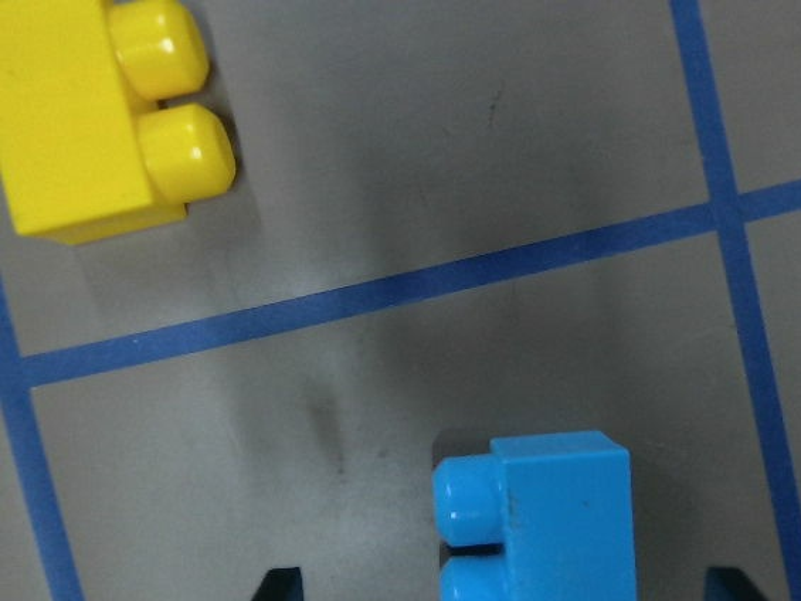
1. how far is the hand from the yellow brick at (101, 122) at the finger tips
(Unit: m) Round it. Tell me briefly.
The yellow brick at (101, 122) lies roughly 0.16 m from the fingertips.
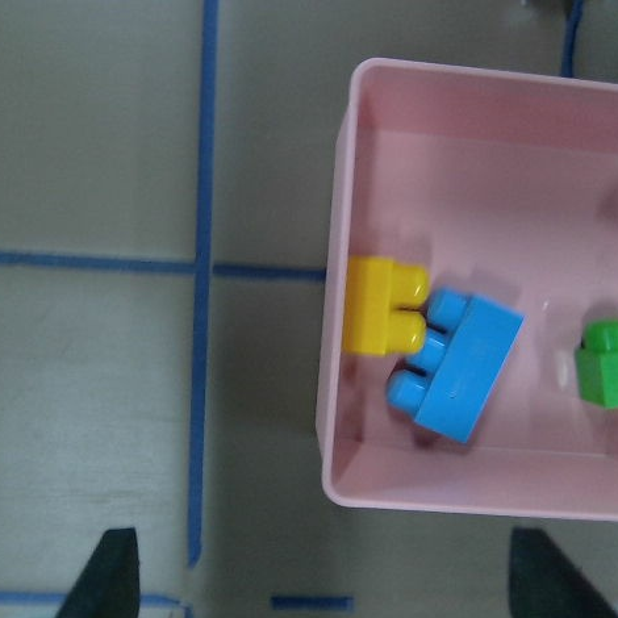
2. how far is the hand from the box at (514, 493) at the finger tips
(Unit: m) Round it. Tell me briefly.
The box at (514, 493) lies roughly 0.24 m from the fingertips.
